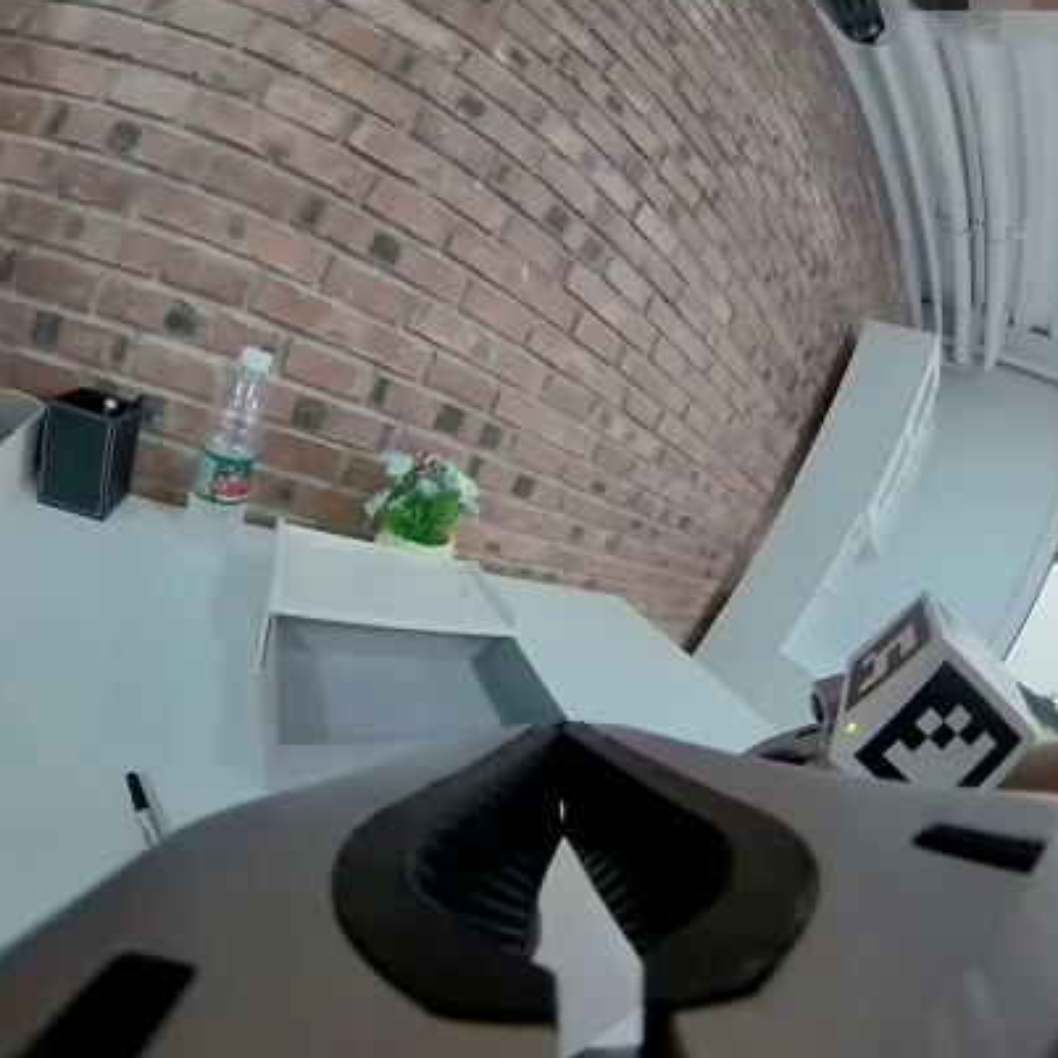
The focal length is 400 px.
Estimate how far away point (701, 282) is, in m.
0.730
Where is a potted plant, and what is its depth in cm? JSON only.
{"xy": [427, 493], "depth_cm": 49.7}
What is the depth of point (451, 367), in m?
0.554
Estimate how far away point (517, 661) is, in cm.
39.4
